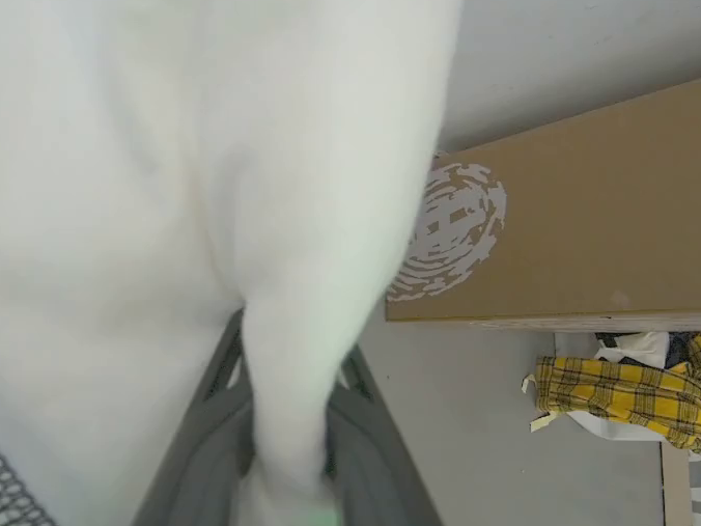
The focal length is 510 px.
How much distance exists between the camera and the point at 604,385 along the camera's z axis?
1003 millimetres

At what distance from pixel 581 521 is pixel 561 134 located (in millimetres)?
946

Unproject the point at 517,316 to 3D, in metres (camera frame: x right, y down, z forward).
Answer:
(0.202, 0.066, 0.653)

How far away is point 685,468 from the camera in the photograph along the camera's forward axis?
1.60 m

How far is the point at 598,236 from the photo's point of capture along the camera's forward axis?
0.61 meters

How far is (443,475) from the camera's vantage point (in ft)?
2.79

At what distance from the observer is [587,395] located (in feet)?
3.32

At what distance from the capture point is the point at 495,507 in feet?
3.14

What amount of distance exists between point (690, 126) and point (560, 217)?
15.5 centimetres

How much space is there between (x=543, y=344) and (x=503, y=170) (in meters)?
0.57

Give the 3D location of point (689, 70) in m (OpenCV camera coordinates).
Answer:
(0.393, -0.226, 0.629)

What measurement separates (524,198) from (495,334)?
0.41 metres

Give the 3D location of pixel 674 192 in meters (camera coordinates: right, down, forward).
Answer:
(0.334, -0.073, 0.564)

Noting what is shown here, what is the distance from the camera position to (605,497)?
4.232ft

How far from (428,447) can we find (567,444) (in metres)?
0.51

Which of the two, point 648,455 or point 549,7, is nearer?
point 549,7

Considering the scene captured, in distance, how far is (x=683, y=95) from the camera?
0.57 meters

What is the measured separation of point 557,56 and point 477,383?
0.57m

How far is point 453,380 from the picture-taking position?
35.52 inches
